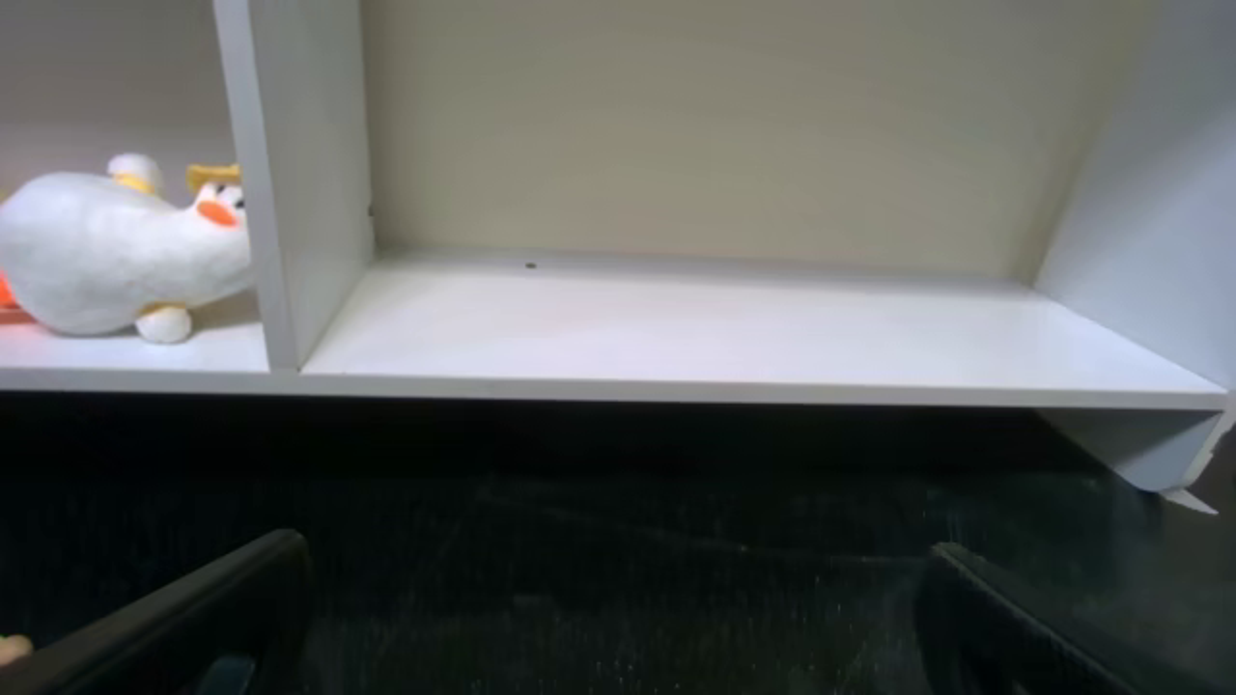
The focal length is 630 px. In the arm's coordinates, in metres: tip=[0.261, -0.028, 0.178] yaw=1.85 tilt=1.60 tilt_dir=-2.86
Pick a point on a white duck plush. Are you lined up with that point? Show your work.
White duck plush: pixel (118, 259)
Going straight down, the gripper lands: below the image
Gap right in the image ≈ -0.227 m
Gap up in the image ≈ 0.197 m
Image right, in the arm's axes = (cos(yaw), sin(yaw)) = (cos(1.85), sin(1.85)) = (-0.276, 0.961)
Image up, in the arm's axes = (-sin(yaw), cos(yaw)) = (-0.961, -0.276)
Move = gap right · image right + gap up · image up = -0.227 · (-0.276, 0.961) + 0.197 · (-0.961, -0.276) = (-0.127, -0.273) m
Goal = tip + move = (0.261, -0.028) + (-0.127, -0.273) = (0.134, -0.301) m
Length of the move = √((-0.127)² + (-0.273)²) = 0.301 m
Lined up (within 0.02 m)? 0.301 ≥ 0.02, so no
